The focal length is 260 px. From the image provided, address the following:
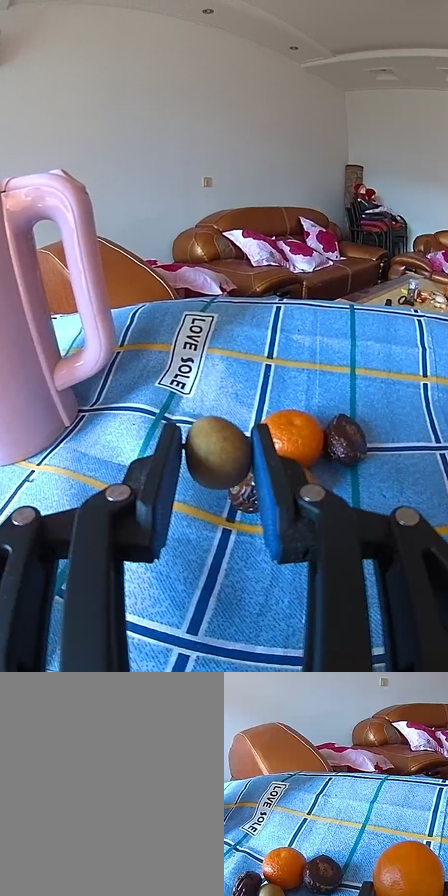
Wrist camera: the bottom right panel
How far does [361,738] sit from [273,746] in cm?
145.8

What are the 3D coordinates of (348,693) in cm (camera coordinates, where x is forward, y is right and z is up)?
(251.2, 8.7, 91.7)

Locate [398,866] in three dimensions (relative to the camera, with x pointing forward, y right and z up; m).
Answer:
(0.101, 0.026, -0.034)

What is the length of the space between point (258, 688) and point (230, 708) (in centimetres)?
29.6

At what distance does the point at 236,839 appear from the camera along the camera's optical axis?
0.333 metres

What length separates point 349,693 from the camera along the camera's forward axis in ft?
8.256

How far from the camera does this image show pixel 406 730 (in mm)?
2248

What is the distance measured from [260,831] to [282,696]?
6.975 ft

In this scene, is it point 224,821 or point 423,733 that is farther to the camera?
point 423,733

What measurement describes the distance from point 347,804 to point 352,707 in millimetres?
2384

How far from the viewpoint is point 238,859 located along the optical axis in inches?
11.48

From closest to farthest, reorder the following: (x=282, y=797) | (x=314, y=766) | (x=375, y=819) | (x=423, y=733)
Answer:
(x=375, y=819) → (x=282, y=797) → (x=314, y=766) → (x=423, y=733)

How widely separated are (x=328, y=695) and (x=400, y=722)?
2.487ft

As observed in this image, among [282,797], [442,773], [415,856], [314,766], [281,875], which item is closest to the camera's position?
[415,856]

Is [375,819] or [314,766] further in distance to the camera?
[314,766]

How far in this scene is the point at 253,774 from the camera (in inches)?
48.58

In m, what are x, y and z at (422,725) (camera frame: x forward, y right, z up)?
(2.299, 0.793, 0.568)

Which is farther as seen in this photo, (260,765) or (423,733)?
(423,733)

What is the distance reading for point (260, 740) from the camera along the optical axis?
1202 millimetres

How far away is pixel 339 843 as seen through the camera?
0.958 feet

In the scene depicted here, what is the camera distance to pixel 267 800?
383mm

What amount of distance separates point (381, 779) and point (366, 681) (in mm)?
2467

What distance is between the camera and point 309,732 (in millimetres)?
2449
